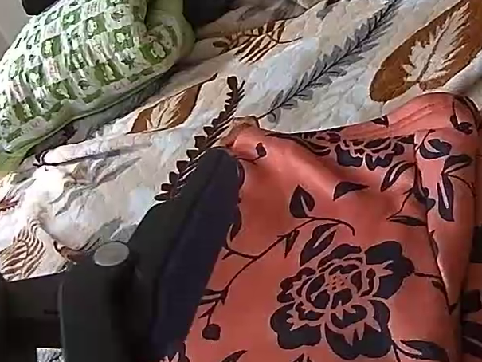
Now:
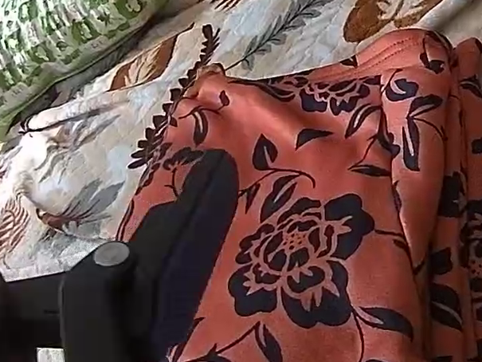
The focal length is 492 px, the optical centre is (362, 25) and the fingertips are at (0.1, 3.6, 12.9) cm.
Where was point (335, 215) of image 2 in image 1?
[376, 260]
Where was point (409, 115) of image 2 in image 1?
[444, 172]
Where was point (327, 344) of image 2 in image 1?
out of view
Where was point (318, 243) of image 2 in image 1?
[360, 284]
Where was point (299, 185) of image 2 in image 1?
[338, 233]
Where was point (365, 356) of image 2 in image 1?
out of view
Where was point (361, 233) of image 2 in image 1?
[401, 275]
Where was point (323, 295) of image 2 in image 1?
[365, 330]
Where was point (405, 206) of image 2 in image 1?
[442, 252]
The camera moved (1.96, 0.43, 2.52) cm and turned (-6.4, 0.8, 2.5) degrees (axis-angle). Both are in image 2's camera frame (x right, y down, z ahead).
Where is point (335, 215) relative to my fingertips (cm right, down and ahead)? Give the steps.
Match in image 1: (376, 260)
Lens distortion: too large to triangulate
Estimated depth ≈ 20.3 cm
Right of the camera ≈ -1.2 cm
Down from the camera ≈ 8.3 cm
Offset = (right, down, depth) − fingertips = (-1.2, 8.3, 20.3) − (0.1, 3.6, 12.9) = (-1.3, 4.7, 7.4) cm
Between the fingers? no
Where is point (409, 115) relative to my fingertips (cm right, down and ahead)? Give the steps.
Match in image 1: (444, 172)
Lens distortion: too large to triangulate
Estimated depth ≈ 23.5 cm
Right of the camera = (x − centre x) × depth ÷ focal length = (409 − 362) × 23.5 ÷ 492 = 2.2 cm
Down from the camera = (y − centre y) × depth ÷ focal length = (115 − 25) × 23.5 ÷ 492 = 4.3 cm
Offset = (right, down, depth) − fingertips = (2.2, 4.3, 23.5) − (0.1, 3.6, 12.9) = (2.1, 0.7, 10.6) cm
Between the fingers? no
